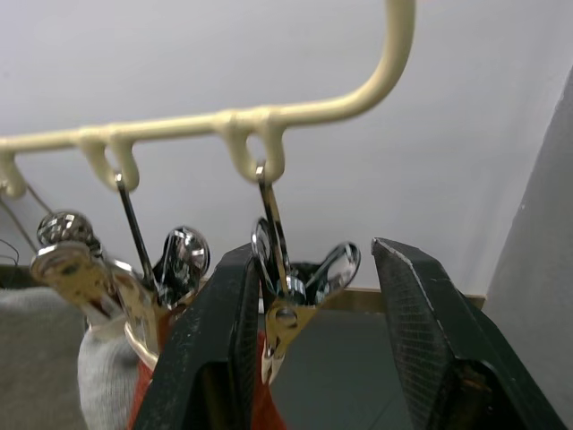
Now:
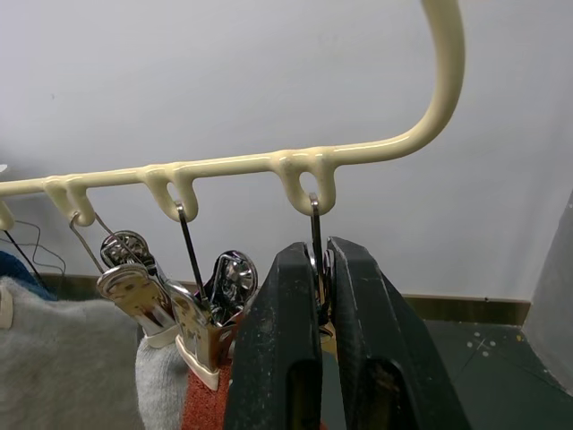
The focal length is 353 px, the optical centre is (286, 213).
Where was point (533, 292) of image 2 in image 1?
[487, 287]
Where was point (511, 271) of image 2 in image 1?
[468, 268]
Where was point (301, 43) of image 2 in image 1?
[273, 34]
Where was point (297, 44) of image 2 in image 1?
[269, 35]
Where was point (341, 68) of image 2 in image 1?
[312, 62]
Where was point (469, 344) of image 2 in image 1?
hidden
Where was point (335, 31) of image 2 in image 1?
[307, 25]
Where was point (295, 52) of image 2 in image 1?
[267, 43]
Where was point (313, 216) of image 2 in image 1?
moved
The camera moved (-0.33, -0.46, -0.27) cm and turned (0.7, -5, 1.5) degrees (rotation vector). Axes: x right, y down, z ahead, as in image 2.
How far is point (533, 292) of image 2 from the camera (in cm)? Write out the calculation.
Same point in image 1: (487, 287)
Lens distortion: small
Corrected for the turn = (487, 287) rotated by (-0.7, 5, -1.5) degrees = (533, 290)
Shift in y = 290 - 292 = -2 px, too small to triangulate
Depth ≈ 88.0 cm
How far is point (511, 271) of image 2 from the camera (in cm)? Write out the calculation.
Same point in image 1: (468, 268)
Lens distortion: small
Corrected for the turn = (468, 268) rotated by (-0.7, 5, -1.5) degrees = (511, 270)
Shift in y = 270 - 271 = -1 px, too small to triangulate
Depth ≈ 85.4 cm
